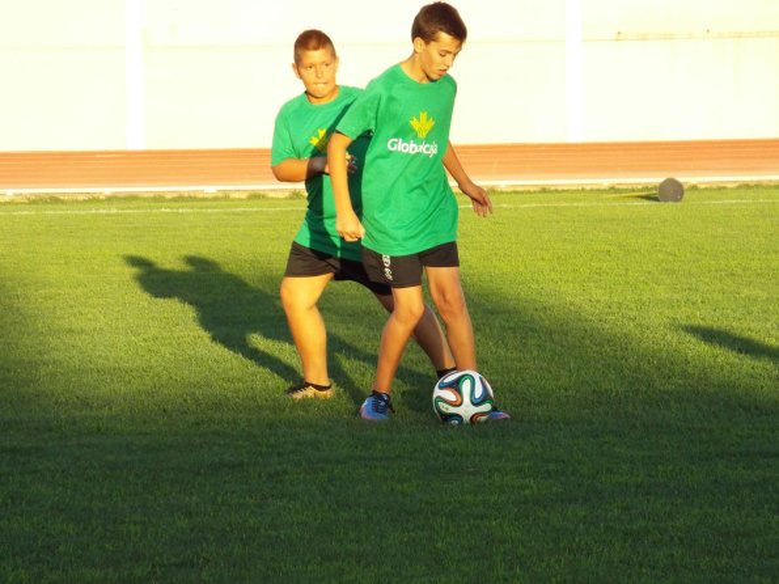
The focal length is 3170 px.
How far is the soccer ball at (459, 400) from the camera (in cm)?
1376.6
